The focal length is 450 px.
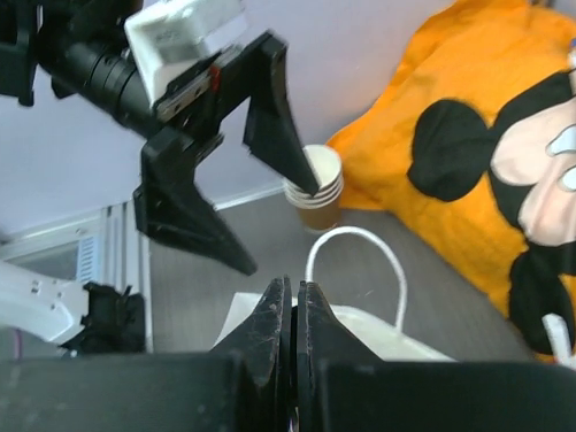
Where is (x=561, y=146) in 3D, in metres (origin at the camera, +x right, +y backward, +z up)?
(0.320, -0.513, 0.081)

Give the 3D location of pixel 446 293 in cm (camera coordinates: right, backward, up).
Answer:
(23.2, -64.3, -11.3)

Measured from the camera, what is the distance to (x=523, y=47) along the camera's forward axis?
60.2 cm

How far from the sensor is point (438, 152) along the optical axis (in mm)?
624

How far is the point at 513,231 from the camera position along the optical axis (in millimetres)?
530

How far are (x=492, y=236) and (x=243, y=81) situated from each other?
1.282ft

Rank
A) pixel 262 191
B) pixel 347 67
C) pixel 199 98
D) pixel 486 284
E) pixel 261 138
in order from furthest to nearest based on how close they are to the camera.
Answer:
pixel 262 191
pixel 347 67
pixel 486 284
pixel 261 138
pixel 199 98

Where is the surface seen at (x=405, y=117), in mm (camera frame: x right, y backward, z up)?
(175, -670, 146)

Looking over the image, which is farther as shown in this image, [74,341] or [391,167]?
[391,167]

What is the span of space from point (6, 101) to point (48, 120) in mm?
58

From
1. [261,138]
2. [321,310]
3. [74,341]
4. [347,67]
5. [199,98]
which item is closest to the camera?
[321,310]

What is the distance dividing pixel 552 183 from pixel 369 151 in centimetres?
28.2

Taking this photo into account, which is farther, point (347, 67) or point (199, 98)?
point (347, 67)

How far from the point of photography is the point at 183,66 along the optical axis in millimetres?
255

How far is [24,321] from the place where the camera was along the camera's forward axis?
1.642 ft

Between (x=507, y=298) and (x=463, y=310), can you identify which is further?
(x=463, y=310)

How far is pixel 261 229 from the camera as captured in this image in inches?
30.66

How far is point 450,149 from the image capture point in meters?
0.610

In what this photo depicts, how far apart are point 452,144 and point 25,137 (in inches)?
25.17

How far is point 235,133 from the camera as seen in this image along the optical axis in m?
0.776

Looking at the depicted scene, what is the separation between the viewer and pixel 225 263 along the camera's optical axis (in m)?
0.323

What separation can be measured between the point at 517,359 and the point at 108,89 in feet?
1.859

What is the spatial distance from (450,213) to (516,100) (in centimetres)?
16.6
